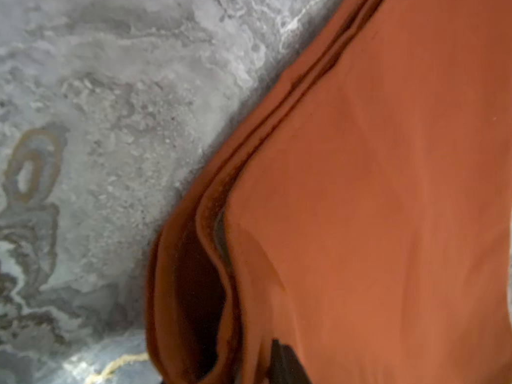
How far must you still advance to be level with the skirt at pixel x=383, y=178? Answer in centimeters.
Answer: About 7.0 cm, forward only.
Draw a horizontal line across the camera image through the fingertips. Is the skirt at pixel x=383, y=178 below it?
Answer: No.
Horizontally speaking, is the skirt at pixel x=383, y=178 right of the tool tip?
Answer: Yes.
